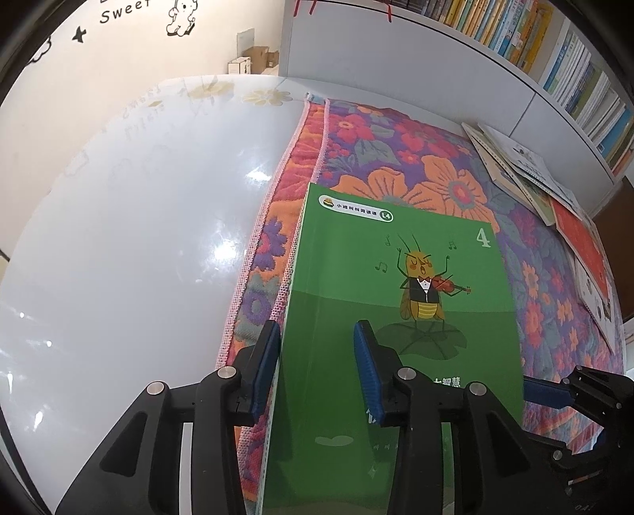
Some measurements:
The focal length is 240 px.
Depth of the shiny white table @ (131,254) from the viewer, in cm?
Roughly 15.5 cm.
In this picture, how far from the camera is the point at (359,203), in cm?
Estimated at 17.6 cm.
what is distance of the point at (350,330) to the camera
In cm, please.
12.9 cm from the camera.
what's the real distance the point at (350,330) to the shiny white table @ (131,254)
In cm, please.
My estimate is 17.4 cm.
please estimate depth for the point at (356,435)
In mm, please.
It's 100 mm away.
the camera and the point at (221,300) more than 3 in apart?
Yes
